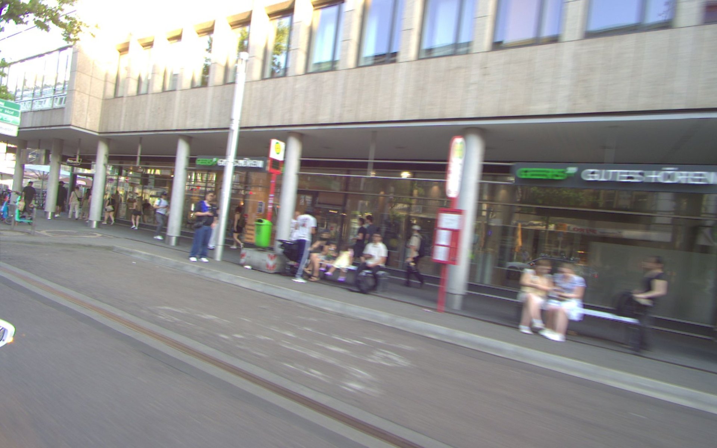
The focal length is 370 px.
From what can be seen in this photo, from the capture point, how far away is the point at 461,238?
23.7ft

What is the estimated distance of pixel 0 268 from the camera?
7.17 meters

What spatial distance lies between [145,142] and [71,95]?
309 cm

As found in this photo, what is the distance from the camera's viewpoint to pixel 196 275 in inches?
343

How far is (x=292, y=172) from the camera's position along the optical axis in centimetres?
1047

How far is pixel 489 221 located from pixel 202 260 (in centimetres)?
819

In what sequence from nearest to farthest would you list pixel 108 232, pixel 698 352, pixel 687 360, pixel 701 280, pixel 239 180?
pixel 687 360 → pixel 698 352 → pixel 701 280 → pixel 108 232 → pixel 239 180

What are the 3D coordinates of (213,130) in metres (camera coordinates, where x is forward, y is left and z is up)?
(11.85, 4.70, 3.22)

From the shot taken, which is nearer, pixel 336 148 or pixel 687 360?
pixel 687 360

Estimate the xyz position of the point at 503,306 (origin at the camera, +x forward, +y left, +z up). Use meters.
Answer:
(9.39, -3.66, -1.78)

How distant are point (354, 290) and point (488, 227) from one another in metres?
4.78

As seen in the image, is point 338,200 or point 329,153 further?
point 338,200

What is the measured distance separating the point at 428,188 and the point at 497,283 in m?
4.06

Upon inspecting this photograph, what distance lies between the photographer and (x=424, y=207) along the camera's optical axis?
14042 mm

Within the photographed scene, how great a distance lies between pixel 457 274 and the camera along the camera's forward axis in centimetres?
794

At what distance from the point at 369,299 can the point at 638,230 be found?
29.9ft

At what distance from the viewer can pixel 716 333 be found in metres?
8.25

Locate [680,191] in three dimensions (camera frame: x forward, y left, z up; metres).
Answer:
(6.27, -5.45, 0.70)

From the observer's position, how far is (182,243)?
578 inches

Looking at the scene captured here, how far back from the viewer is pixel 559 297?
663 cm

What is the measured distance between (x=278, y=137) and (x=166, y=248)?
17.5 feet

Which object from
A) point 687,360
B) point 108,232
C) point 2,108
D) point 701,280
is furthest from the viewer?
point 108,232

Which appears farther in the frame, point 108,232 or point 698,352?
point 108,232
